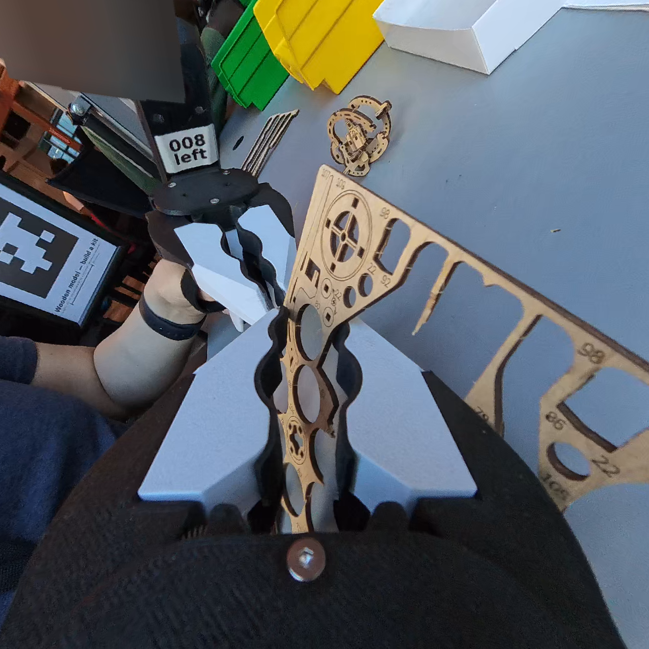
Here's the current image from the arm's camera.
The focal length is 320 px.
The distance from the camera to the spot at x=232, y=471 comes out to 6.5 cm.
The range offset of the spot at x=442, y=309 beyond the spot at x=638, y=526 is 7.6 cm.
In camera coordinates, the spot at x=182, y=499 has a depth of 6.0 cm.
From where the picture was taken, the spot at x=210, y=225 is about 19.9 cm away.
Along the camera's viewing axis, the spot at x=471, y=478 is 6.6 cm out.
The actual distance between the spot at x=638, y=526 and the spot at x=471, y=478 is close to 7.6 cm.
